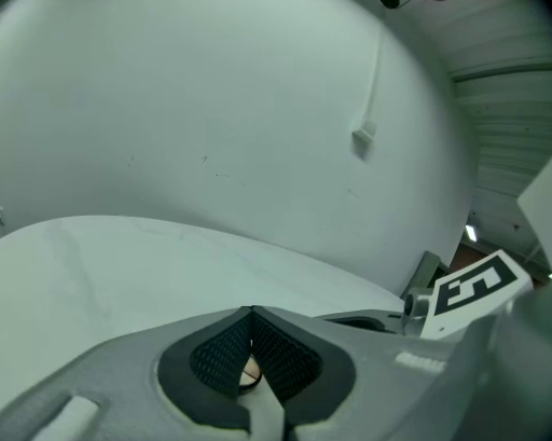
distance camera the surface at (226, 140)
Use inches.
19.5in.
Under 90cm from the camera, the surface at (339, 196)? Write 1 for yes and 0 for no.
1
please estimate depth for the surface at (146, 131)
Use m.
0.399m.
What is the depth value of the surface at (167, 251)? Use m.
0.288m.
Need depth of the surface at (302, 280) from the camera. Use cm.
42.8cm.
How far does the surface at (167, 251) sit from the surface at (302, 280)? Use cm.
34.3cm.
